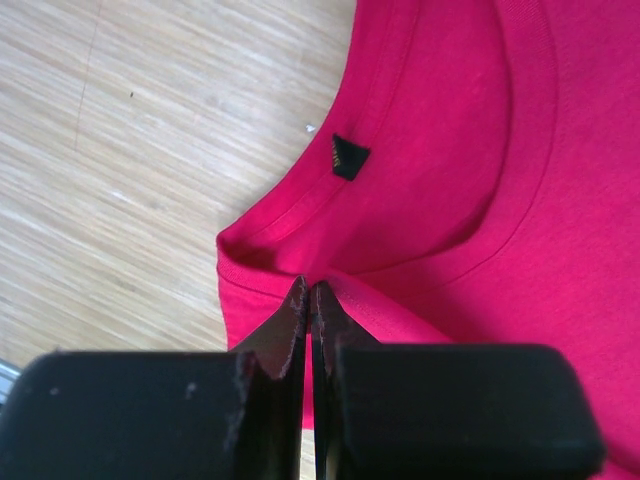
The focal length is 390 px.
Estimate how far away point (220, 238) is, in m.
0.20
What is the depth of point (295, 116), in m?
0.17
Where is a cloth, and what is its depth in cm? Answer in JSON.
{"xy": [485, 225], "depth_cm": 17.3}
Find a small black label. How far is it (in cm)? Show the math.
Location: (350, 155)
Edges: (337, 175), (351, 143)
Size in the image = √((351 - 337)² + (175 - 143)²) = 35 px
Physical size ≈ 1.5 cm
Depth = focal length × physical size / size in the image = 390 × 1.5 / 35 = 16.7 cm
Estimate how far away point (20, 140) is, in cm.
21.4
